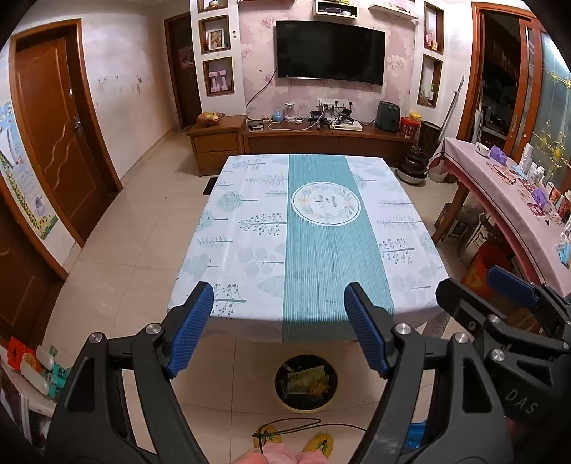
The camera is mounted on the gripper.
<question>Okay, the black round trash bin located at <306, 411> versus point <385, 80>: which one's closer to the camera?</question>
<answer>the black round trash bin located at <306, 411></answer>
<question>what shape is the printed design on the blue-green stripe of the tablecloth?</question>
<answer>round, roughly a circle</answer>
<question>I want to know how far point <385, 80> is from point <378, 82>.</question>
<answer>0.13 m</answer>
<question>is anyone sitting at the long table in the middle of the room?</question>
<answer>No, nobody is sitting there.</answer>
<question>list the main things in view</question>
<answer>TV, long table with patterned cloth, wooden cabinet, doors, side table with pink cloth, wall shelves, bin, gripper</answer>
